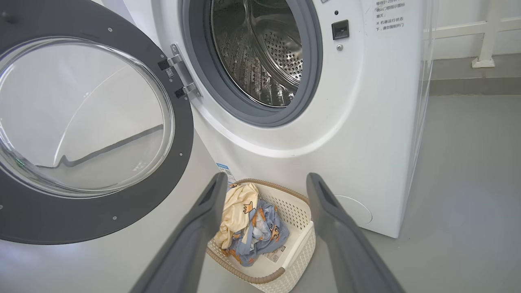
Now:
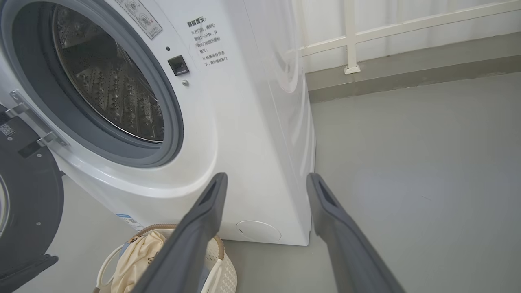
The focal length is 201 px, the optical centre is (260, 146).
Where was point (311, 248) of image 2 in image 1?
[397, 241]
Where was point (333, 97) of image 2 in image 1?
[451, 92]
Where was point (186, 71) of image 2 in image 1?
[346, 36]
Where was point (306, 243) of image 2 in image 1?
[396, 235]
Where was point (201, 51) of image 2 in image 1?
[378, 16]
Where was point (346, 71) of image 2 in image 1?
[474, 64]
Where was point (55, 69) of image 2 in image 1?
[206, 29]
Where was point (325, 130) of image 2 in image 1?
[434, 128]
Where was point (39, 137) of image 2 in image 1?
[183, 86]
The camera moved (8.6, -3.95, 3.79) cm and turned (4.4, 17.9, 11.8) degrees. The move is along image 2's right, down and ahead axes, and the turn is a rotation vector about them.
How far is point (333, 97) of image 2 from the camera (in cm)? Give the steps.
Same point in image 1: (451, 92)
Lens distortion: too large to triangulate
Estimated depth ≈ 89.7 cm
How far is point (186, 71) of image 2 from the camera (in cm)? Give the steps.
Same point in image 1: (346, 36)
Lens distortion: small
With the camera's turn undone = (346, 36) rotated by (-4.4, -17.9, -11.8) degrees = (257, 54)
Disparity in x = 257 − 186 = 71 px
Pixels from centre = 257 − 260 = -3 px
Depth = (focal length × move right − pixels from centre × move ahead) / disparity = (201 × 8.6 − (-3) × 3.79) / 71 = (1728.6 − (-11.37)) / 71 = 1739.97 / 71 = 24.5 cm
